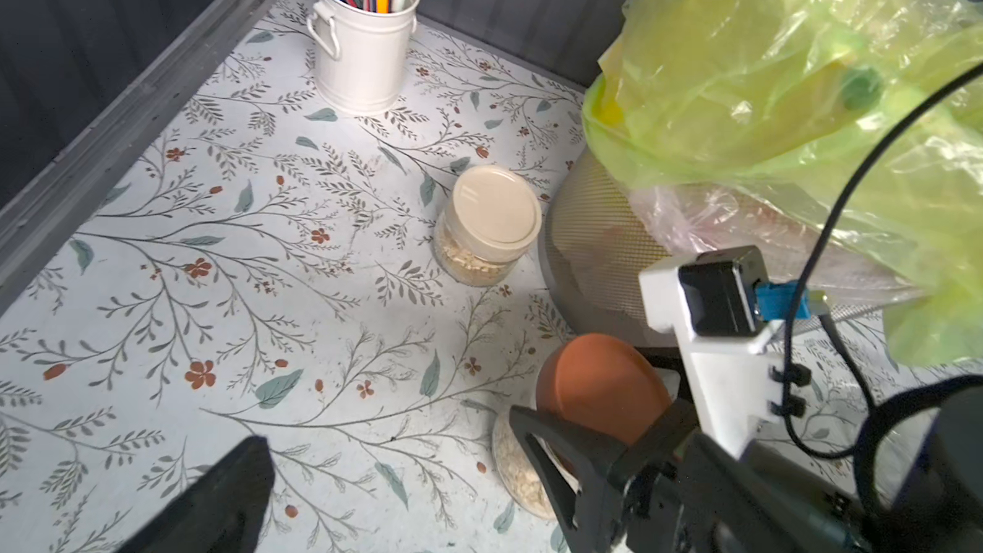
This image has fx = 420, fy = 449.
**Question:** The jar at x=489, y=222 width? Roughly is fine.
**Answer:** 3 inches

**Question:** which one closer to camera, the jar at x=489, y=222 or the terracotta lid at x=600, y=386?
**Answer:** the terracotta lid

